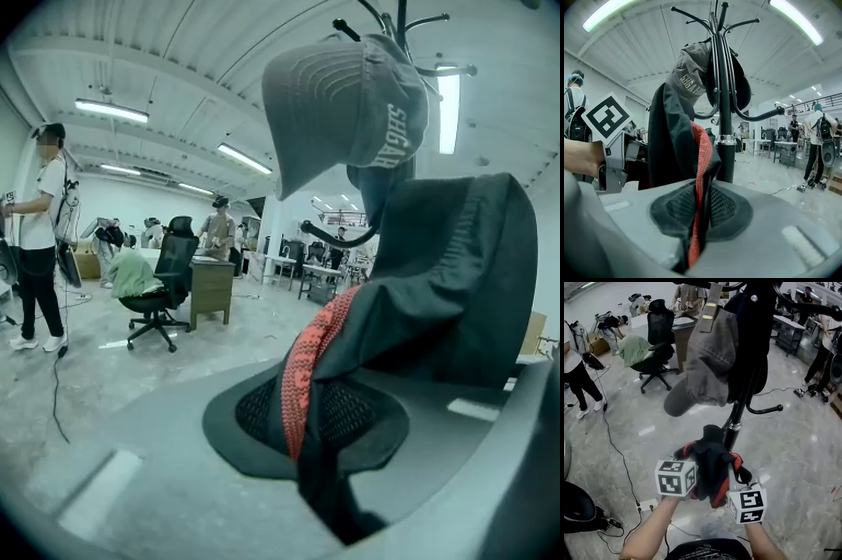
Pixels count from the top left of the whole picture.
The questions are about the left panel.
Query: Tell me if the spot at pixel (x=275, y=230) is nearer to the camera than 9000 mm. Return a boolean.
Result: True
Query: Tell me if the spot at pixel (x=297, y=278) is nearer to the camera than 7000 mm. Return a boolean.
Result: True
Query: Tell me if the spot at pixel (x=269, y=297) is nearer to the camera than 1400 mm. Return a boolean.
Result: False
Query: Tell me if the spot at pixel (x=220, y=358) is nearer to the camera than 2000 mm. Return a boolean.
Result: True
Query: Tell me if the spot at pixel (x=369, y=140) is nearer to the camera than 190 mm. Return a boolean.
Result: True
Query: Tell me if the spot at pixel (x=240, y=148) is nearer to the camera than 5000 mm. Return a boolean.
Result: True
